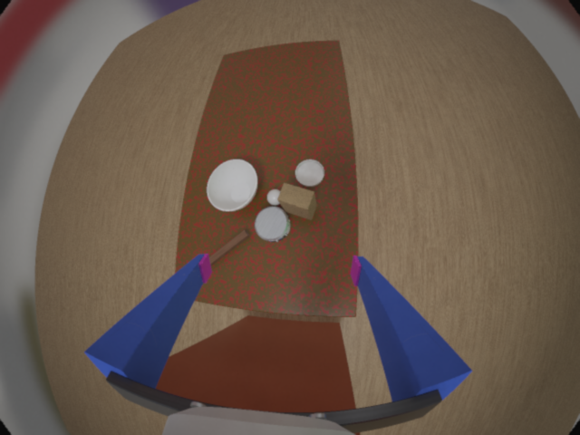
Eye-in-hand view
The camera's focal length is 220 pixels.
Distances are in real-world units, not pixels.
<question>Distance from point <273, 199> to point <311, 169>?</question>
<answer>13 cm</answer>
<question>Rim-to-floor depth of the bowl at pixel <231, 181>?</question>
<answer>6 cm</answer>
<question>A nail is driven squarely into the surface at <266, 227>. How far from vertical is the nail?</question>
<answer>0°</answer>
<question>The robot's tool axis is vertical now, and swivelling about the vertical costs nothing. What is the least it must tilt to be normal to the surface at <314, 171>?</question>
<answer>0°</answer>
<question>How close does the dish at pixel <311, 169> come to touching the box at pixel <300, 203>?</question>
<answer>4 cm</answer>
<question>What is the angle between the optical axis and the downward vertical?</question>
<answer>16°</answer>
